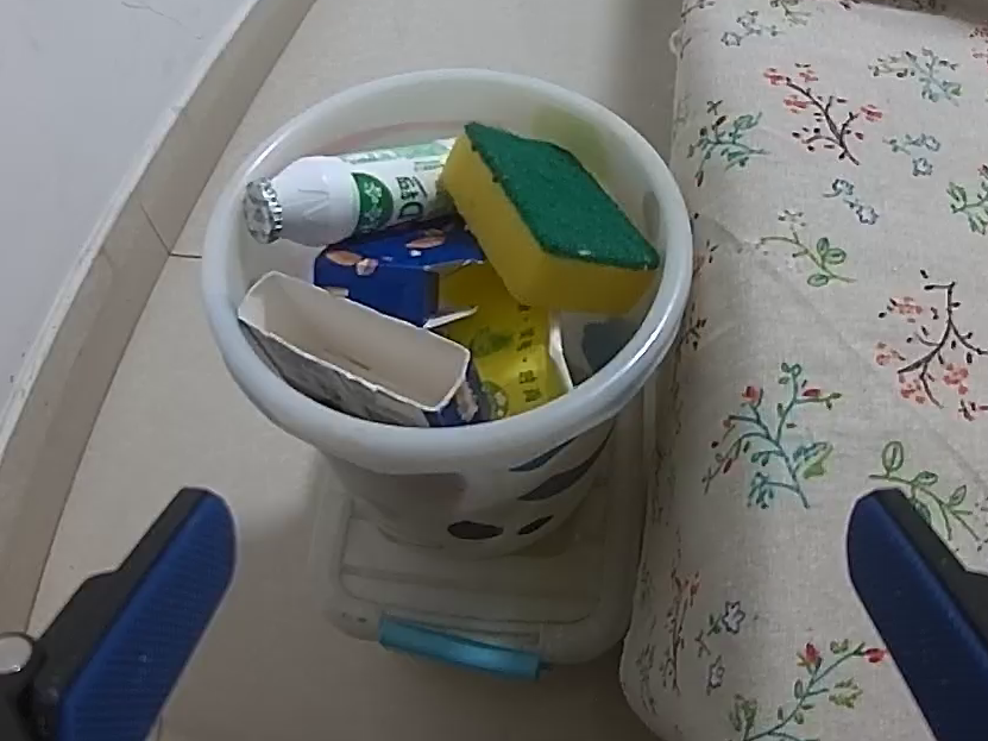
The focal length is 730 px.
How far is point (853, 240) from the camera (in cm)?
24.6
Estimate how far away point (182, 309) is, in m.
0.63
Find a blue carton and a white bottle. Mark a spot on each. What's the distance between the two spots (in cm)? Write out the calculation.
Blue carton: pixel (400, 271), depth ≈ 27.8 cm
White bottle: pixel (314, 201), depth ≈ 27.2 cm
Difference in the image plane ≈ 4.3 cm
Depth difference = 27.8 - 27.2 = 0.6 cm
Distance = sqrt(difference in the image plane^2 + depth difference^2) = sqrt(4.3^2 + 0.6^2) = 4.3 cm
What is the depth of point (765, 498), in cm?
19.6
